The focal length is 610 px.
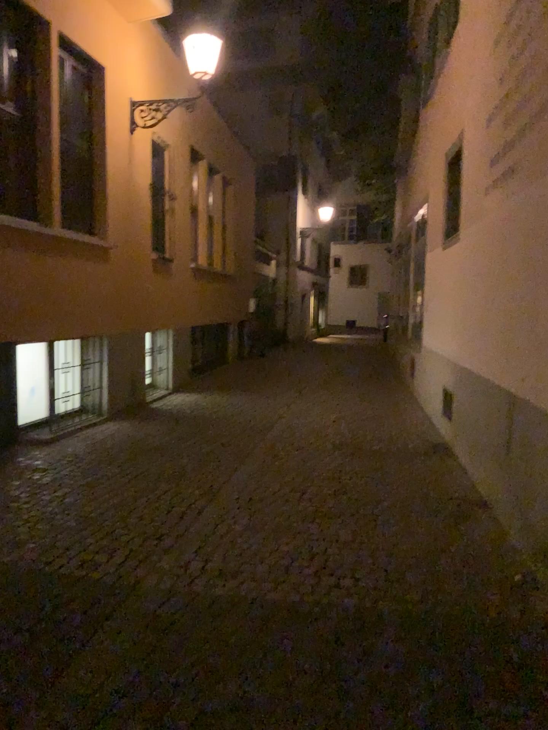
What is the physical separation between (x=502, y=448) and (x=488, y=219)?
1652 mm

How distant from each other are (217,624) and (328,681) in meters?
0.67

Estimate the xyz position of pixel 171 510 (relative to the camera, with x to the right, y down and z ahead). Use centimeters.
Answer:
(-73, 110, 436)

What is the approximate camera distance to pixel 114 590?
3211mm

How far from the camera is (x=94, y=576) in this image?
11.0 feet

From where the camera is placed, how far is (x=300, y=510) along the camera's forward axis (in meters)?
4.40

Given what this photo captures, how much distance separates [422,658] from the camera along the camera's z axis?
259 cm

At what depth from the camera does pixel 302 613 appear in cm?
300

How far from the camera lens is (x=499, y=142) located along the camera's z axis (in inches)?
164

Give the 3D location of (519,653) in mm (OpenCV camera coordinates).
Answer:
(1056, 1268, 2600)

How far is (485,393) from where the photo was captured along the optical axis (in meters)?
4.43

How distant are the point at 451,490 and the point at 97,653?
3070mm

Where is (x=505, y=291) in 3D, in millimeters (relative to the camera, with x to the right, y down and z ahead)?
(1547, -441, 4043)

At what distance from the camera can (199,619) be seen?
2955 millimetres

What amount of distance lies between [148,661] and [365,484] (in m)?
2.73

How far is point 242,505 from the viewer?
14.8 ft

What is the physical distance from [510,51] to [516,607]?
11.2 feet
